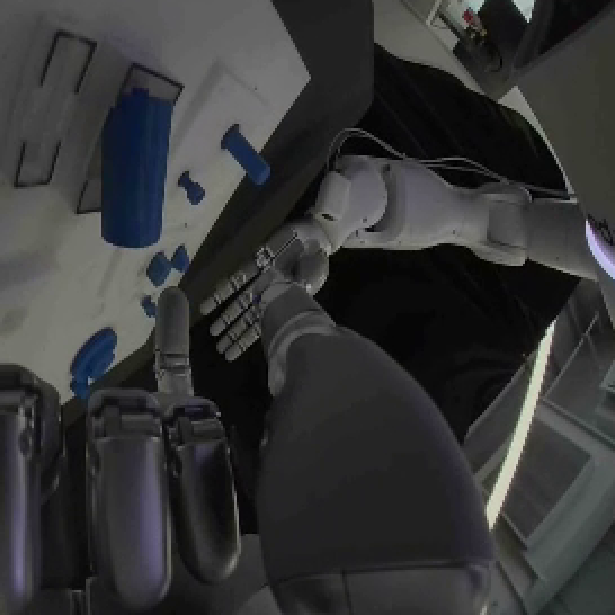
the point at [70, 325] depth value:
20.3 centimetres
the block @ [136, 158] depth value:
11.2 centimetres
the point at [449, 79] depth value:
123.5 centimetres
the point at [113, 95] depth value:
10.2 centimetres
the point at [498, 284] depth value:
126.3 centimetres
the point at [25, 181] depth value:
8.6 centimetres
